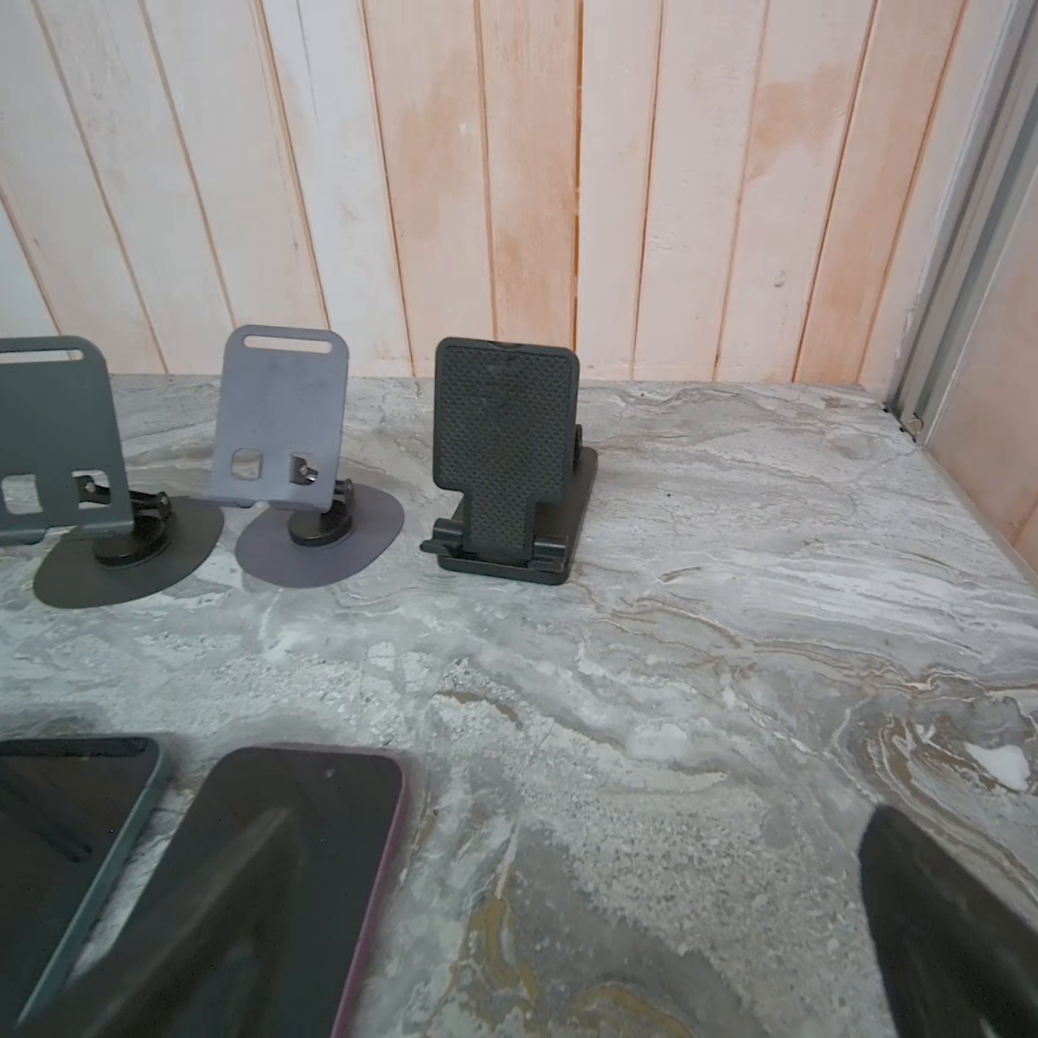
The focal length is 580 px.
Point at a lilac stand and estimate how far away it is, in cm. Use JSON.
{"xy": [283, 413], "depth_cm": 27.4}
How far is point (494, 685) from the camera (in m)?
0.25
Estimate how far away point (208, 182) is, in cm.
42.0
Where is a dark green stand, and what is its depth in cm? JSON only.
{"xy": [41, 430], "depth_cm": 25.5}
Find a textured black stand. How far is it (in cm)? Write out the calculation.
Pixel: (508, 430)
Edges: (503, 578), (521, 344)
Apparent size = sqrt((521 - 503)^2 + (578 - 344)^2) = 235 px
Actual size: about 10.7 cm
Distance from the camera = focal length * actual size / apparent size = 580 * 10.7 / 235 = 26.4 cm
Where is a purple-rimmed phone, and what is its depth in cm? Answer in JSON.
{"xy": [326, 810], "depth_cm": 19.9}
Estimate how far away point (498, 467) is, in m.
0.28
